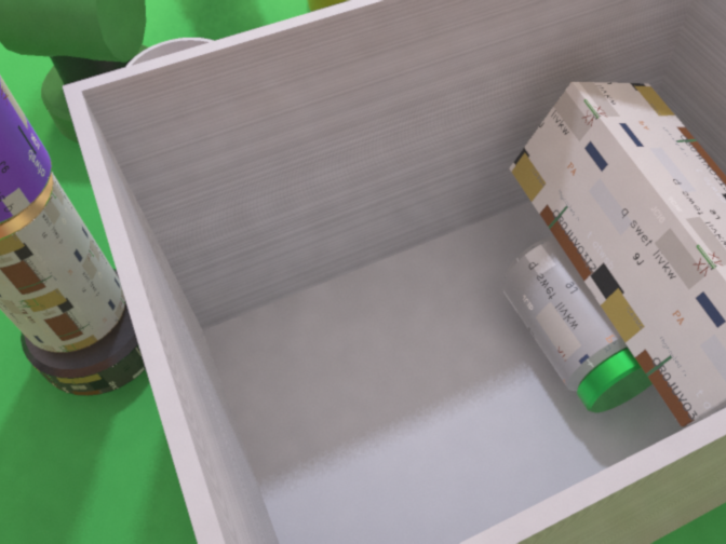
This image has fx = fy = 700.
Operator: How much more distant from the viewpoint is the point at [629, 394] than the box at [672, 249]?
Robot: approximately 6.8 cm
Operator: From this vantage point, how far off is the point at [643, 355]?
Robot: approximately 39.1 cm
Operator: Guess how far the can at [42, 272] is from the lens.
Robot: approximately 39.6 cm
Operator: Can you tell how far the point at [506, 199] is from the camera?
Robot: approximately 53.3 cm
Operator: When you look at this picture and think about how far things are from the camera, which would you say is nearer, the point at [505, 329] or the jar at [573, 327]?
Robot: the jar at [573, 327]
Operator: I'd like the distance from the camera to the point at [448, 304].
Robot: approximately 50.1 cm
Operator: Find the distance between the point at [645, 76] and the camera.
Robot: approximately 48.6 cm
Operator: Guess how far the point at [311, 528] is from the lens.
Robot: approximately 42.0 cm
